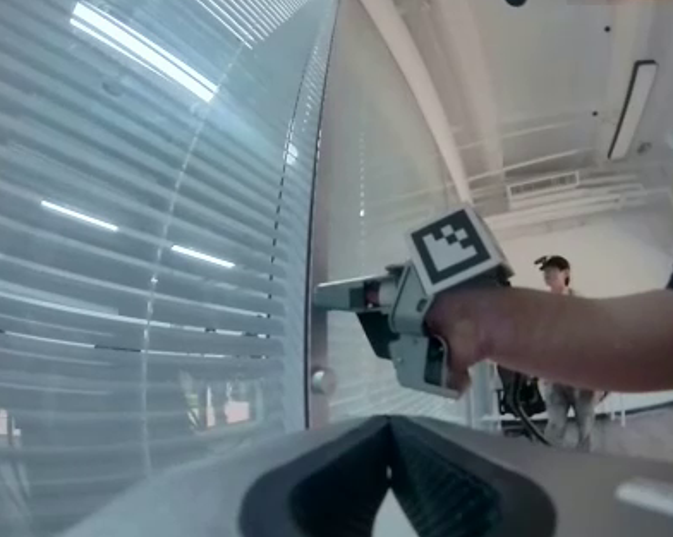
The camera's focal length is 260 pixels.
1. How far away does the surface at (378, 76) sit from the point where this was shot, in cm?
75.6 centimeters
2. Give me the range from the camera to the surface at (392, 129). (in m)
0.767 meters
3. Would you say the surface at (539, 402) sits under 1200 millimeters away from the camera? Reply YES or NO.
NO
